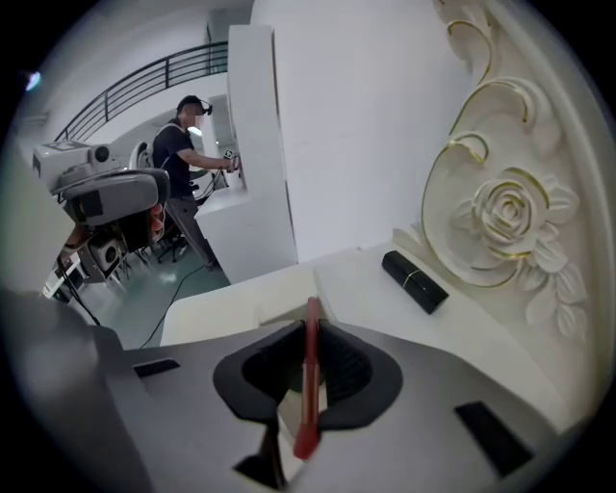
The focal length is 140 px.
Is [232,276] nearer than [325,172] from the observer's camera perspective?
No

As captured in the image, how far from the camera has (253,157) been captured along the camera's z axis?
75.5 centimetres

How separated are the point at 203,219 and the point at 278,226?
518 mm

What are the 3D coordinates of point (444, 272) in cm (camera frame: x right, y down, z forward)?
(14.7, 2.6, 12.7)

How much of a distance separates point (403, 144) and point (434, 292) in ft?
0.69

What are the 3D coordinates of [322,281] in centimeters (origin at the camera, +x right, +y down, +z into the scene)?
(1.3, 3.6, 15.3)

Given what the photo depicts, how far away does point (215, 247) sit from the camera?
0.92 m

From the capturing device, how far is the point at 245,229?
0.96 meters

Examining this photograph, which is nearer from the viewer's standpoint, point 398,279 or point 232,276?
point 398,279

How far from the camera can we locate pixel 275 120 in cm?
68.8

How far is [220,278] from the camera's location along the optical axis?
4.460 feet

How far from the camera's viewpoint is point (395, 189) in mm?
218

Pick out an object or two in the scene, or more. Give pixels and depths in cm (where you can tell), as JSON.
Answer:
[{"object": "black lipstick", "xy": [414, 280], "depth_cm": 11.8}, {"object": "red pencil", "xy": [308, 375]}]

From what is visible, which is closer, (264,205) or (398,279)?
(398,279)

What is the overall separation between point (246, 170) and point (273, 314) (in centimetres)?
90.3

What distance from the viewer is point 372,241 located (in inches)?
12.25

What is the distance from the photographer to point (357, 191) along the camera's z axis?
0.32 m

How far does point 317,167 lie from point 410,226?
1.343ft
